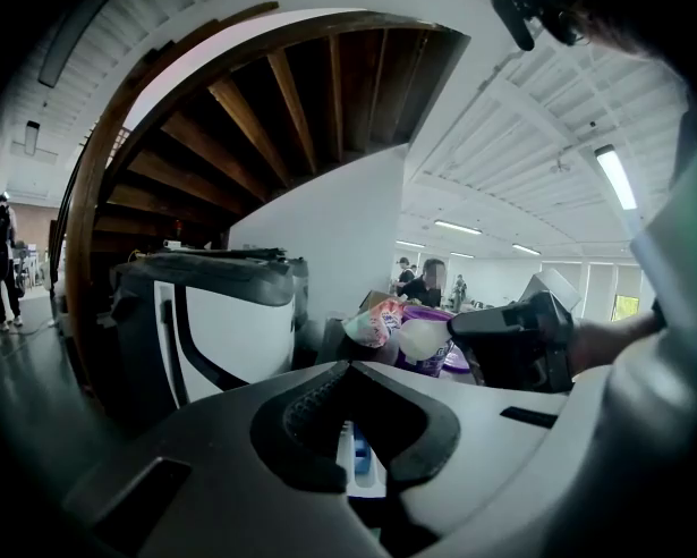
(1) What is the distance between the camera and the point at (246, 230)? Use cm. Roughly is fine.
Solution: 158 centimetres.
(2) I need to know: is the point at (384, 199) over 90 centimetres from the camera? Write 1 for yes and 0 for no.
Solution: 1
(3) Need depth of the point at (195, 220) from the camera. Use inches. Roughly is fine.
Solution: 45 inches.
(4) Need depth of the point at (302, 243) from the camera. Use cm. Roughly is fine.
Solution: 162 centimetres.
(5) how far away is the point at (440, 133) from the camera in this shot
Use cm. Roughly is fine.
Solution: 112 centimetres.
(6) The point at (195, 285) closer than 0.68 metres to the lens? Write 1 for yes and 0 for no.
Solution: 1
